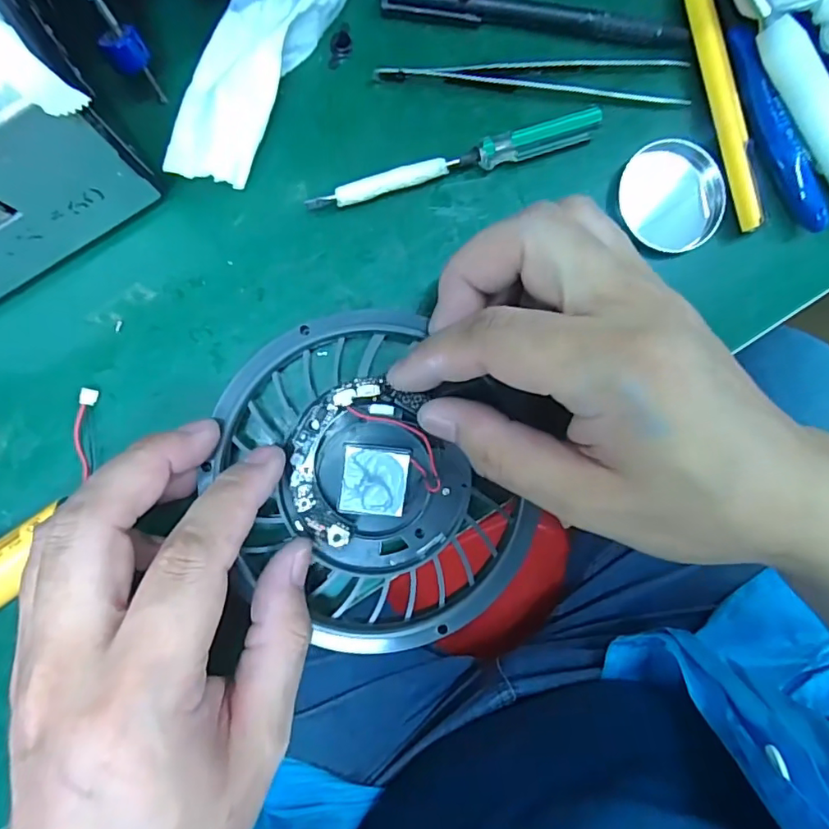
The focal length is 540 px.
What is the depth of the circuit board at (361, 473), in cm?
21.7
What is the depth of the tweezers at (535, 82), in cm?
23.0
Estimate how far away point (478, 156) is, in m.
0.221
